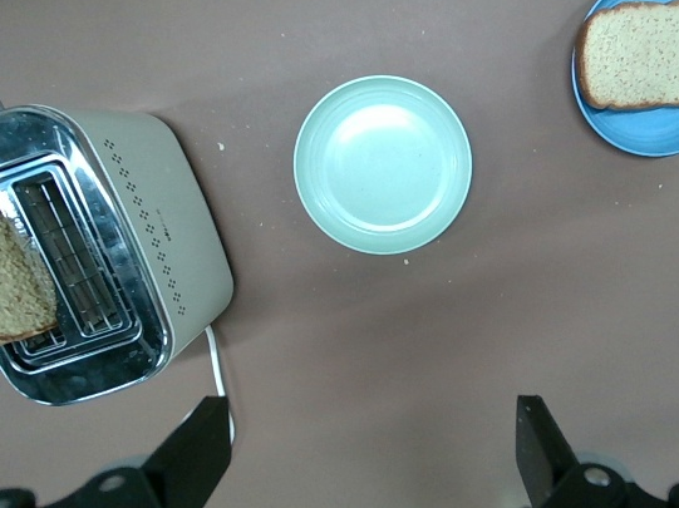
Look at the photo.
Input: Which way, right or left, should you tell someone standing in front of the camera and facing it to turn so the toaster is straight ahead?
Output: Right.
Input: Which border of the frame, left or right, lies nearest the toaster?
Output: Left.
